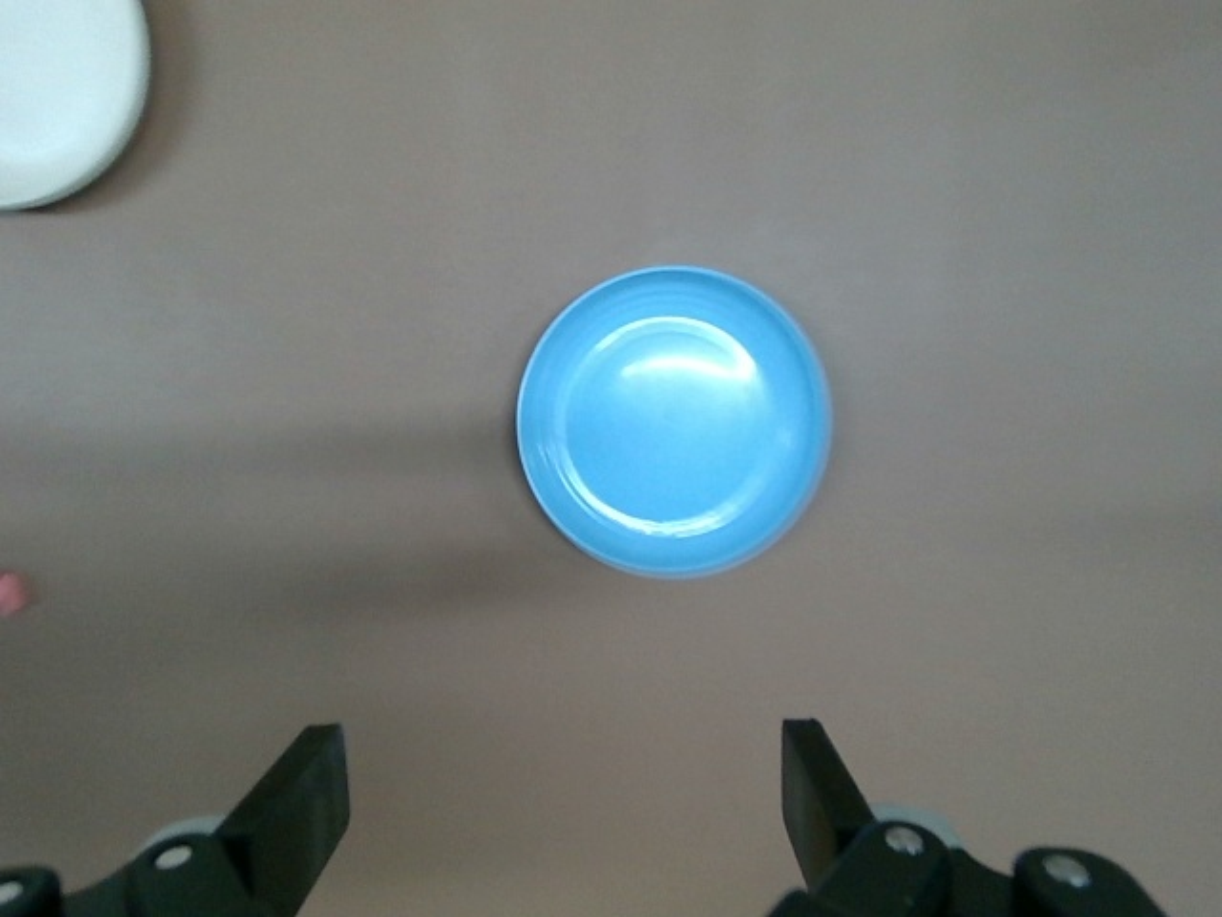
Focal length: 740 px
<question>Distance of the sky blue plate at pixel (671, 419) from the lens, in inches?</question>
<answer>19.3 in</answer>
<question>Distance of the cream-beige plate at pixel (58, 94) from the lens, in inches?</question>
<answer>18.0 in</answer>
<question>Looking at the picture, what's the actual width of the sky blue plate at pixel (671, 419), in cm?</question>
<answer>20.1 cm</answer>
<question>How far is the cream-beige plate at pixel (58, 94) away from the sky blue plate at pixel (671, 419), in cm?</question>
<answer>43.4 cm</answer>
